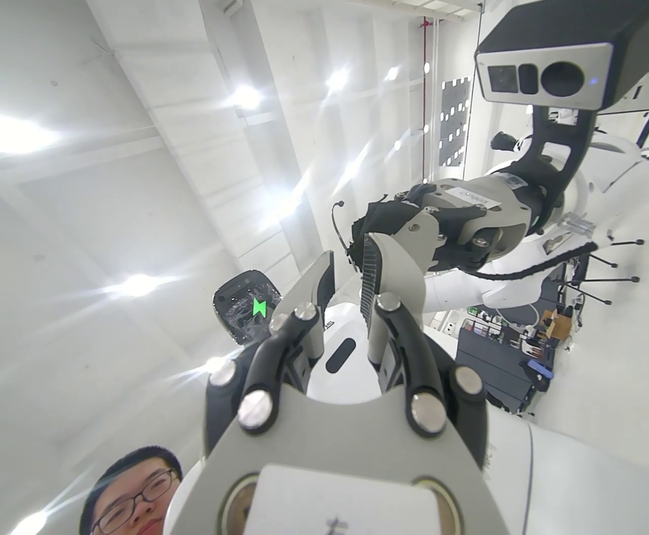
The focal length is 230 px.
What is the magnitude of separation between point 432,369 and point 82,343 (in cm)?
443.9

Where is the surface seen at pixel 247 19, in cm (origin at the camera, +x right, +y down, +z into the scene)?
(-163.5, -391.5, 383.1)

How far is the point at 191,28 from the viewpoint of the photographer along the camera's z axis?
343.2 centimetres

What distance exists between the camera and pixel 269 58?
404.7 centimetres

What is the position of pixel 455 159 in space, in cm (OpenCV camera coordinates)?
(352.4, -287.5, 711.4)

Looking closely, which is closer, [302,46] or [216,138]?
[216,138]

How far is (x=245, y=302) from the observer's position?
561 mm

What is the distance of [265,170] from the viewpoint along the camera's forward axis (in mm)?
4557

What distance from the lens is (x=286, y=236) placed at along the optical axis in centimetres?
523.5

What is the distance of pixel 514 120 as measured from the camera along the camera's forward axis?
5715mm

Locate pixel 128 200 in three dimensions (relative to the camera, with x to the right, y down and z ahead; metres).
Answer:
(-3.095, -0.707, 3.238)

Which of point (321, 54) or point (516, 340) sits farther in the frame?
point (321, 54)

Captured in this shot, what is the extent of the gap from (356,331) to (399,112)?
24.417 feet

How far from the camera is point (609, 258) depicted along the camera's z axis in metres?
2.901

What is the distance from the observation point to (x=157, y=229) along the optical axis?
11.592ft

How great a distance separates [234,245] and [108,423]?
2972 millimetres

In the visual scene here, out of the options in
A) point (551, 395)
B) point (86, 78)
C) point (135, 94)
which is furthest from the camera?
point (551, 395)

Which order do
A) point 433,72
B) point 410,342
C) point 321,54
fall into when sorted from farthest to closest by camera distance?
point 433,72
point 321,54
point 410,342

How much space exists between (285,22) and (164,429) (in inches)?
286.94

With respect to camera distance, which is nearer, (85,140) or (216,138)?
(85,140)

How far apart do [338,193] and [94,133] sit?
415.9cm

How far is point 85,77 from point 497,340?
286.83 inches

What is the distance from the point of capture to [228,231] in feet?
14.240
